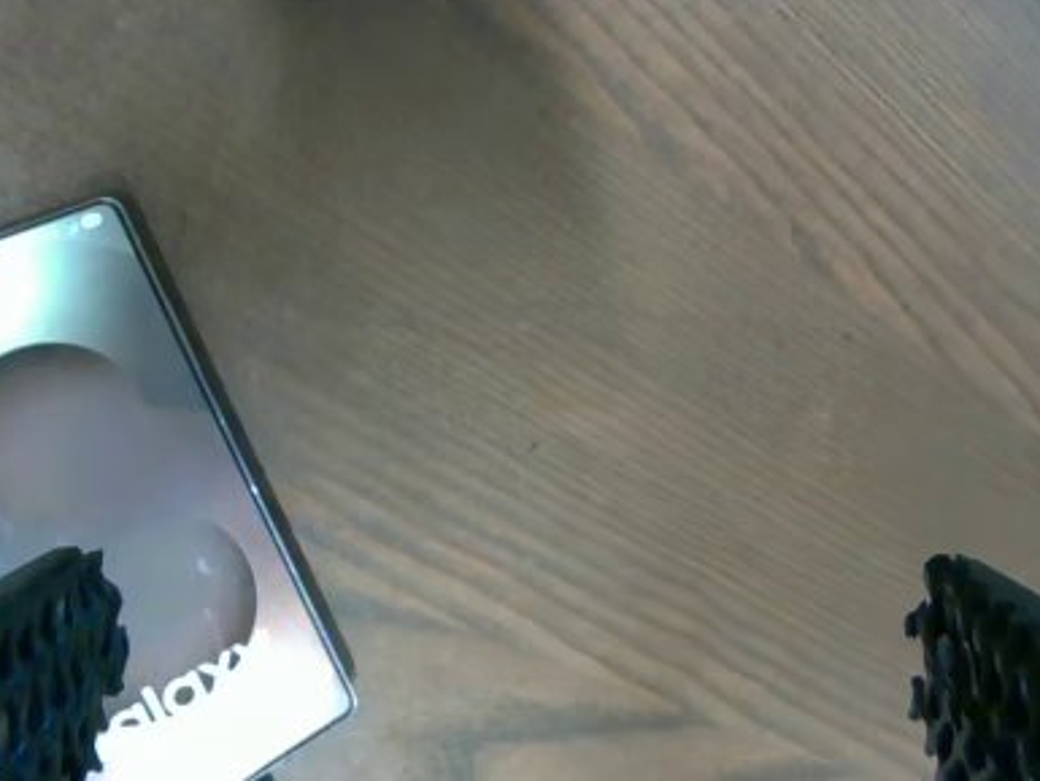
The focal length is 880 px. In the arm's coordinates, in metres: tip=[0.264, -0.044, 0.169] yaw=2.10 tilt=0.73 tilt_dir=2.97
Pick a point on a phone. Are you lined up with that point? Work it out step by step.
Phone: pixel (1, 360)
Spot straight below the gripper: (220, 457)
Offset right in the picture: about -0.055 m
Offset up in the picture: about 0.026 m
Picture right, in the arm's axes = (cos(yaw), sin(yaw)) = (cos(2.10), sin(2.10)) = (-0.505, 0.863)
Picture up, in the arm's axes = (-sin(yaw), cos(yaw)) = (-0.863, -0.505)
Move = offset right * picture right + offset up * picture up = -0.055 * (-0.505, 0.863) + 0.026 * (-0.863, -0.505) = (0.005, -0.061) m
Target = tip + move = (0.264, -0.044) + (0.005, -0.061) = (0.269, -0.105) m
Length of the move = sqrt(0.005^2 + (-0.061)^2) = 0.061 m
Lined up (within 0.02 m)? 0.061 >= 0.02, so no
